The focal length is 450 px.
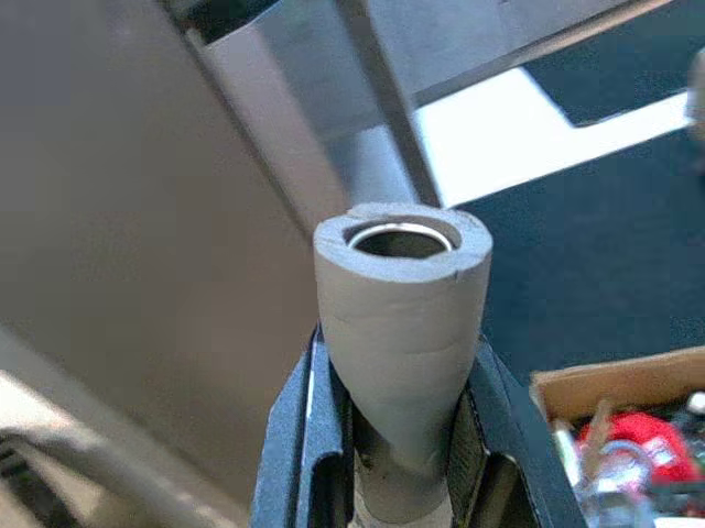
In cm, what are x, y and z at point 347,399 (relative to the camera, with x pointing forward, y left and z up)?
(7.5, 0.1, -2.4)

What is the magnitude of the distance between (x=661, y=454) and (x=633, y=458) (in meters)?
0.04

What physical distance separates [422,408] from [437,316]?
0.061 ft

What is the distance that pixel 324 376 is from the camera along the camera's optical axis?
76 mm

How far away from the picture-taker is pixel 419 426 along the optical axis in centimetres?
7.4

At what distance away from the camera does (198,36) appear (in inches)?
14.19

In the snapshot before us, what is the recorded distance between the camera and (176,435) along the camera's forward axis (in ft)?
2.61

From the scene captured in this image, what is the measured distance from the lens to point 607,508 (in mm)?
614

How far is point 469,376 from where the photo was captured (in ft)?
0.25

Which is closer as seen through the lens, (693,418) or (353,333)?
(353,333)

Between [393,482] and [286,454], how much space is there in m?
0.03

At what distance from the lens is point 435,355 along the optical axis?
0.07m

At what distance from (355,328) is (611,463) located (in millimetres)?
764

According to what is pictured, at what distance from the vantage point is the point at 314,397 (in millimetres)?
72

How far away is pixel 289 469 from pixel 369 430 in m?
0.02

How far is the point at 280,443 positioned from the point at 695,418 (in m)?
0.82

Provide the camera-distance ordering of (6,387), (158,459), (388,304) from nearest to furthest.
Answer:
(388,304)
(6,387)
(158,459)

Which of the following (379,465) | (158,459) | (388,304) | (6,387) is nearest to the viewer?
(388,304)

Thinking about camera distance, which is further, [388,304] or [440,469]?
[440,469]

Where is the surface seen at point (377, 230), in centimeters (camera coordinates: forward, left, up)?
(7.5, -0.4, 0.4)

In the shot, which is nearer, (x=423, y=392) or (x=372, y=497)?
(x=423, y=392)

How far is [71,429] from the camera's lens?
2.289 feet

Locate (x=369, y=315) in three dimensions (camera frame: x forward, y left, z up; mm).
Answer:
(63, -2, -8)
